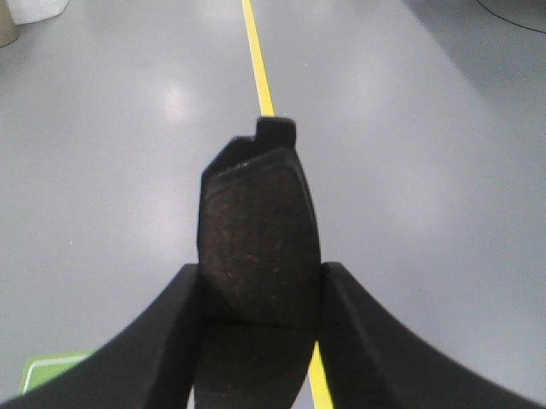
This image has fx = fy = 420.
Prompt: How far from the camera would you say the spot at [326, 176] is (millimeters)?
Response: 1575 millimeters

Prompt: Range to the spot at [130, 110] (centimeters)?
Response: 191.0 centimeters

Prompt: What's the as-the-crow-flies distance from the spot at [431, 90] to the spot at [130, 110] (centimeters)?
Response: 138.8 centimeters

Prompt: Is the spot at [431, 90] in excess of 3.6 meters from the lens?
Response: no

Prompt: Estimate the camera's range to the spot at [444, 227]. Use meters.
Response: 1.391 meters

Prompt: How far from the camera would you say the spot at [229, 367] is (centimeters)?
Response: 12.1 centimeters

